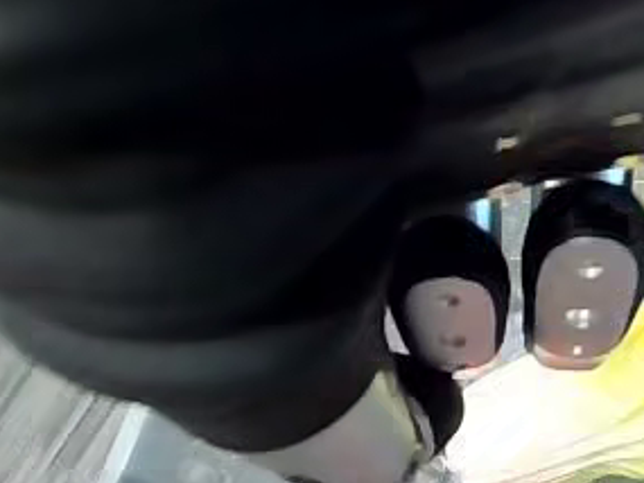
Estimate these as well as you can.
**Question:** In this picture, how far from the camera is the spot at x=385, y=418 in inches? Answer in a sentence.
**Answer:** The depth at the spot at x=385, y=418 is 3.6 inches.

**Question:** In this picture, how far from the camera is the spot at x=202, y=384 in inches? Answer in a sentence.
**Answer:** The depth at the spot at x=202, y=384 is 2.8 inches.

**Question:** In this picture, how far from the camera is the spot at x=563, y=466 in inches? Answer in a sentence.
**Answer:** The depth at the spot at x=563, y=466 is 11.5 inches.

**Question:** In this picture, how far from the camera is the spot at x=543, y=256 in inches? Answer in a sentence.
**Answer:** The depth at the spot at x=543, y=256 is 3.6 inches.

**Question:** In this picture, how far from the camera is the spot at x=299, y=242 in inches? Answer in a sentence.
**Answer:** The depth at the spot at x=299, y=242 is 2.5 inches.

**Question:** In this picture, how far from the camera is the spot at x=120, y=308 in inches? Answer in a sentence.
**Answer:** The depth at the spot at x=120, y=308 is 2.5 inches.

**Question:** How far does the camera sit from the spot at x=227, y=292 in inches? Answer in a sentence.
**Answer:** The camera sees the spot at x=227, y=292 at a depth of 2.5 inches.

